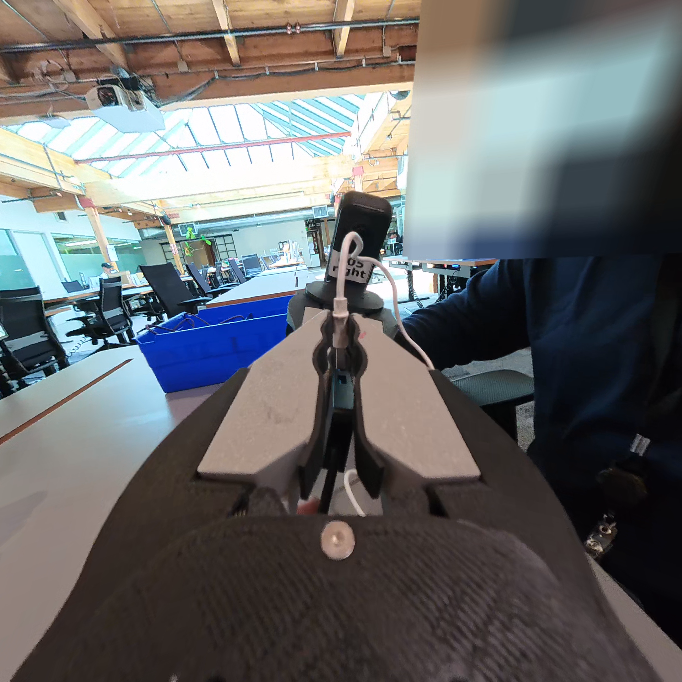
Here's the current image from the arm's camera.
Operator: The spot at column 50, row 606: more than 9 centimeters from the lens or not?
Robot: yep
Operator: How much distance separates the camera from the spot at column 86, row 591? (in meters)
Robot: 0.047 meters
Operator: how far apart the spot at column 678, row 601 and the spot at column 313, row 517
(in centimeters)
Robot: 31.0 centimeters
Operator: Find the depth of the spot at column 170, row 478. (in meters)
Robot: 0.063 meters
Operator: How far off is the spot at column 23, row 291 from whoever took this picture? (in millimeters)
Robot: 2276 millimeters
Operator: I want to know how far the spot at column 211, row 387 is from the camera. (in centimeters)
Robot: 47.5 centimeters
